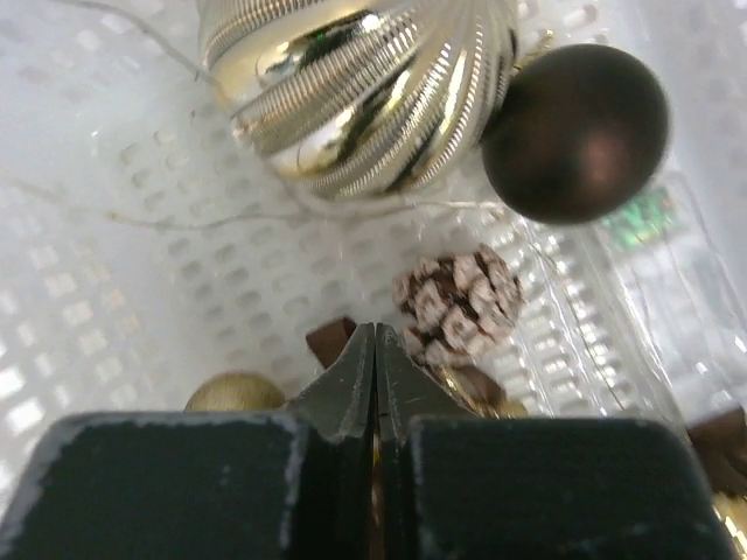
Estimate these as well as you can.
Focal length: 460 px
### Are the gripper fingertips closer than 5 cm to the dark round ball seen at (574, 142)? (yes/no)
no

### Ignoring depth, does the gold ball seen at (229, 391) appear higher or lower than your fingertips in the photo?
lower

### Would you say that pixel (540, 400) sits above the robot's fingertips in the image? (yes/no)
no

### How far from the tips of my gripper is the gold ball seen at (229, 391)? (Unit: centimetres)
5.2 cm

